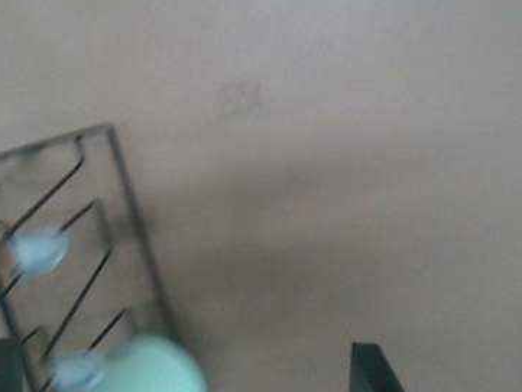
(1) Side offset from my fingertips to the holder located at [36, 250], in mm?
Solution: 83 mm to the left
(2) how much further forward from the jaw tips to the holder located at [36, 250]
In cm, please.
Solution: 11.4 cm
